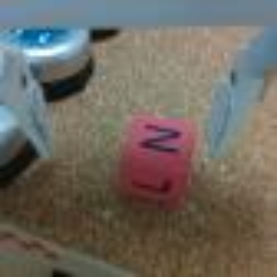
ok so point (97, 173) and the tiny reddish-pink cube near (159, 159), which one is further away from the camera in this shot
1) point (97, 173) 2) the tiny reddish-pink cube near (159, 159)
1

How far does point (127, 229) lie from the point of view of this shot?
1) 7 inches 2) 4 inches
1

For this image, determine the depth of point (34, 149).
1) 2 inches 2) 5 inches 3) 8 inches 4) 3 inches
3

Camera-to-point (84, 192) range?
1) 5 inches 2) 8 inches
2

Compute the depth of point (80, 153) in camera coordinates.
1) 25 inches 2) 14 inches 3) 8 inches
3

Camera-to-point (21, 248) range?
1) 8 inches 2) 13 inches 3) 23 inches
1

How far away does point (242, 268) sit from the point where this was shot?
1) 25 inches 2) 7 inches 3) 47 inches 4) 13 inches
2

